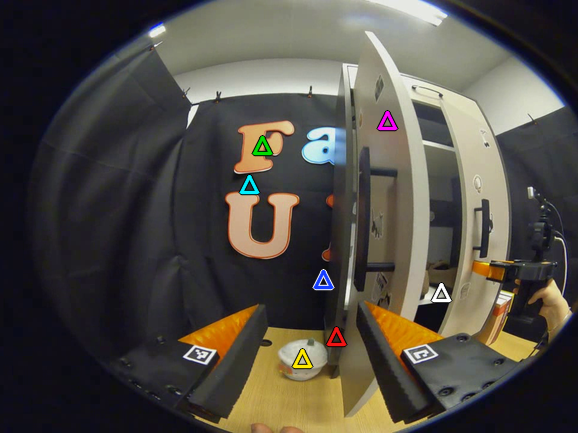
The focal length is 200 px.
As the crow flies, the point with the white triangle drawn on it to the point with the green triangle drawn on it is 94 cm.
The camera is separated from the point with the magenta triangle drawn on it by 18 cm.
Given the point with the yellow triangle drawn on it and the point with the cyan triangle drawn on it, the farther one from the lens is the point with the cyan triangle drawn on it.
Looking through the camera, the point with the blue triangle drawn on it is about 75 cm away.
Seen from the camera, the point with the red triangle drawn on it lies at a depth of 35 cm.
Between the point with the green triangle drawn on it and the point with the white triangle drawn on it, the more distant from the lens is the point with the green triangle drawn on it.
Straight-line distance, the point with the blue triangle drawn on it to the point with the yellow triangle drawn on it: 43 cm.
